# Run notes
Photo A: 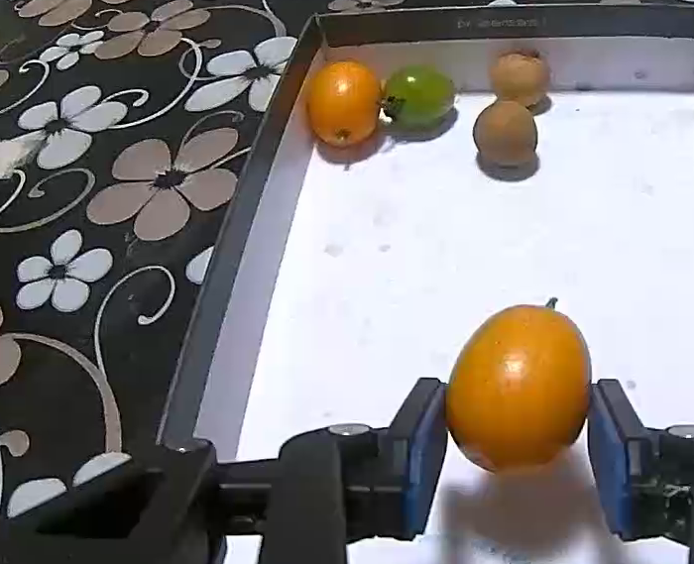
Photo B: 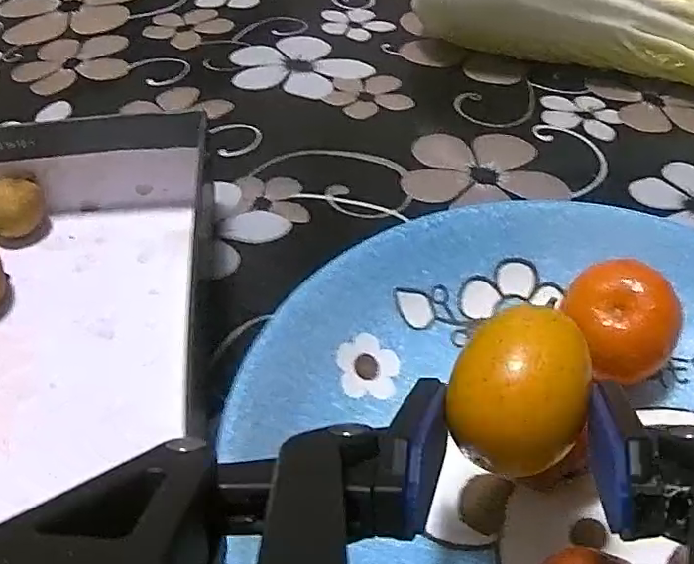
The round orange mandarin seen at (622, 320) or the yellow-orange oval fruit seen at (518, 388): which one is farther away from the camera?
the round orange mandarin
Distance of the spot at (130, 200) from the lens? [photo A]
approximately 0.310 meters
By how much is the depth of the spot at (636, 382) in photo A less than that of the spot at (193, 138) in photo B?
0.070 meters
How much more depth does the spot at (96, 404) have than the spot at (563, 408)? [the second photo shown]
approximately 0.086 meters
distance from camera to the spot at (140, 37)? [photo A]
approximately 0.413 meters
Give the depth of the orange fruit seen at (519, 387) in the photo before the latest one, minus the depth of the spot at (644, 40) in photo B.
-0.221 meters
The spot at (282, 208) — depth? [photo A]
approximately 0.271 meters
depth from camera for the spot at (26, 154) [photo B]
approximately 0.276 meters
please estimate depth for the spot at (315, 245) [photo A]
approximately 0.271 meters
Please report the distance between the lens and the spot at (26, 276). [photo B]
approximately 0.268 meters
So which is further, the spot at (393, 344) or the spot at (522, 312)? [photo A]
the spot at (393, 344)
